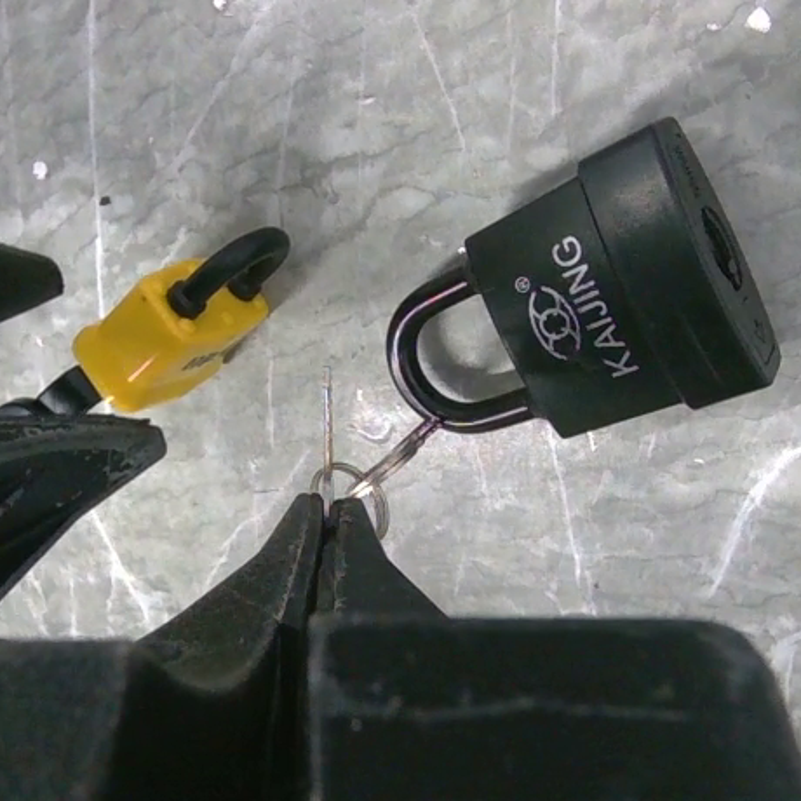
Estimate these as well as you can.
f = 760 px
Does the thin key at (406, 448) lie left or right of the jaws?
right
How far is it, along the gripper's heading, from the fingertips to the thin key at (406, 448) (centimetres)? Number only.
5.5
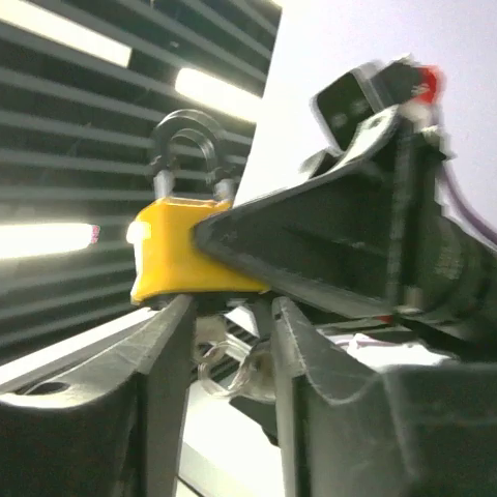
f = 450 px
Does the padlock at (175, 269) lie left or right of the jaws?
left
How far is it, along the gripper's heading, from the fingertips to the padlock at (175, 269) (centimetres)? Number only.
1.0
